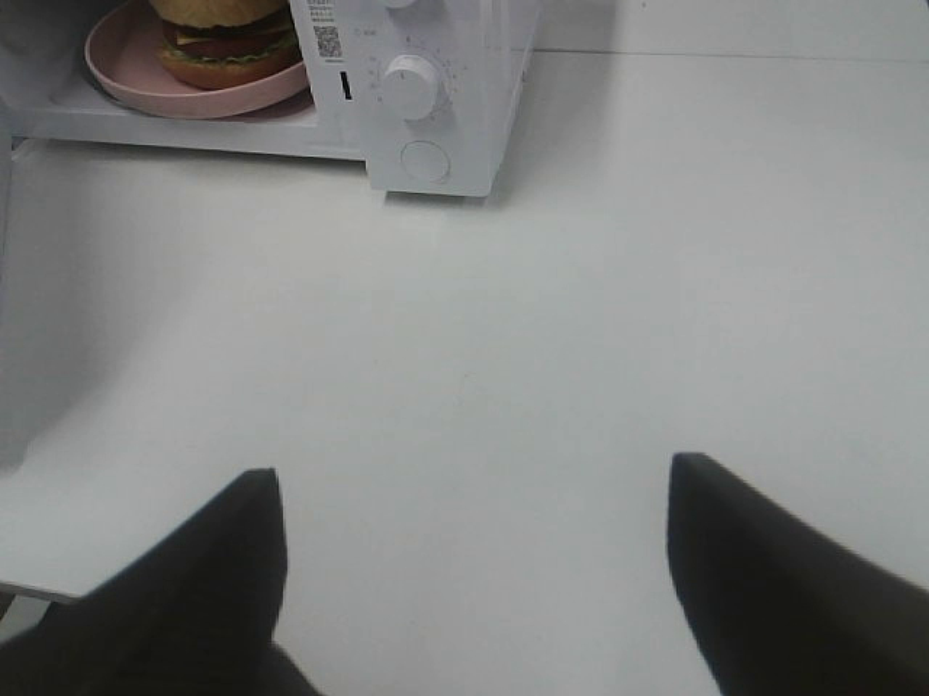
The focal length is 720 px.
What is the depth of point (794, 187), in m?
0.54
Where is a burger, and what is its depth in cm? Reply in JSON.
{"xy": [221, 44], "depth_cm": 54.8}
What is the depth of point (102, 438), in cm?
42.8
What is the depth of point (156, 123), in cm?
58.3
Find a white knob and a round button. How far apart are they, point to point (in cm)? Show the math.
White knob: pixel (411, 83), depth ≈ 45.0 cm
Round button: pixel (427, 163), depth ≈ 51.3 cm
Difference in the image plane ≈ 3.6 cm
Depth difference = 51.3 − 45.0 = 6.3 cm
Straight-line distance = √(difference in the image plane² + depth difference²) = √(3.6² + 6.3²) = 7.3 cm
